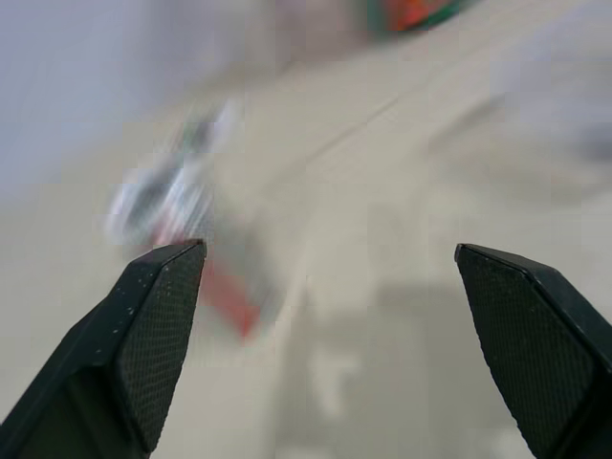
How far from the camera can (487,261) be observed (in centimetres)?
8.8

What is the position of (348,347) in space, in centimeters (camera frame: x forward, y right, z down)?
(21.1, 2.4, 6.5)

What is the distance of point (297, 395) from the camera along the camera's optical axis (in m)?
0.203

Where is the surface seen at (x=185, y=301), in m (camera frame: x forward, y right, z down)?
(0.086, -0.028, 0.016)

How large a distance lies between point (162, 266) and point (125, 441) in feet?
0.104

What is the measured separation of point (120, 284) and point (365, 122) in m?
0.350

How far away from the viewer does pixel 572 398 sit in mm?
61

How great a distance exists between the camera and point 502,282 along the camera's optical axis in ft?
0.262

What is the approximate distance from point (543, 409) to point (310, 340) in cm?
16.6

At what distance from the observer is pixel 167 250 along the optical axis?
89 mm

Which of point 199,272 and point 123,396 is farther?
point 199,272

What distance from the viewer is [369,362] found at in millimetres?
197

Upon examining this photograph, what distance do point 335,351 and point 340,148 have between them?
21.6 centimetres

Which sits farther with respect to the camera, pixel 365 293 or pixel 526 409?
pixel 365 293

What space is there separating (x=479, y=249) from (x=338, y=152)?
0.284 metres

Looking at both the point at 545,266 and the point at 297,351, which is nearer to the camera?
the point at 545,266

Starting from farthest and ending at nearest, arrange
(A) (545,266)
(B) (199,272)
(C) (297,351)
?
(C) (297,351) → (B) (199,272) → (A) (545,266)

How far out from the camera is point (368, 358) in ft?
0.653

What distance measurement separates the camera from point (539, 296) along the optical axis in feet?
0.224

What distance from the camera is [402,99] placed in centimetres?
38.7

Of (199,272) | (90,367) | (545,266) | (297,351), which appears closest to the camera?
(90,367)

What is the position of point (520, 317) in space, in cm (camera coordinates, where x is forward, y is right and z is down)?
(7.4, 4.2, 1.7)
